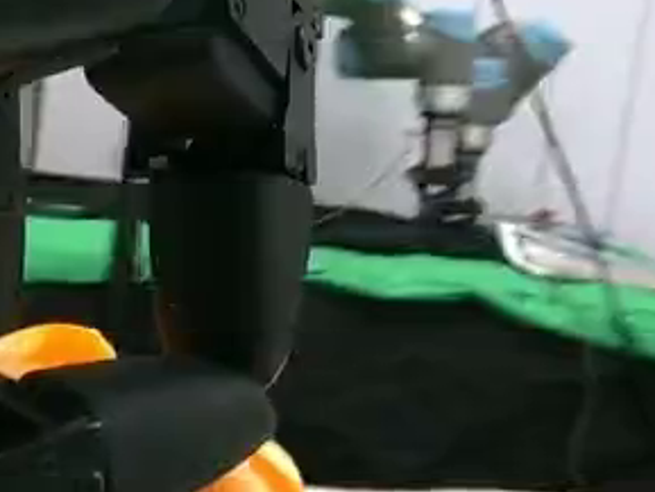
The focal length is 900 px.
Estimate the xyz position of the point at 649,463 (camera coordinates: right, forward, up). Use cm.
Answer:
(29.0, 86.5, -20.1)

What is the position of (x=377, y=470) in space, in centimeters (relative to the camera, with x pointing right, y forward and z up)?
(4.4, 83.9, -20.8)

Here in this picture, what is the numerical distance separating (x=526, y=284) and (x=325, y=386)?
0.251m

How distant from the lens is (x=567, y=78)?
2.171 metres

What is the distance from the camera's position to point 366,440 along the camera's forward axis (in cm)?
83.9

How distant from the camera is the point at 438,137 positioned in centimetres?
131.7

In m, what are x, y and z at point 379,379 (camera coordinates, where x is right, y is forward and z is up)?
(0.046, 0.841, -0.124)

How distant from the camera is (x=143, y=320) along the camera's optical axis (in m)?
0.829

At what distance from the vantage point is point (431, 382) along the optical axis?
0.844 m

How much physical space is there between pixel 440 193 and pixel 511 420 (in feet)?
1.891

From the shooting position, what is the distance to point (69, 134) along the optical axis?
1724 millimetres

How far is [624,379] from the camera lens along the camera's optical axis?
33.79 inches

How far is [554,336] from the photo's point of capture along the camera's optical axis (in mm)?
851

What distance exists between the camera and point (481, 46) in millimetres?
1405
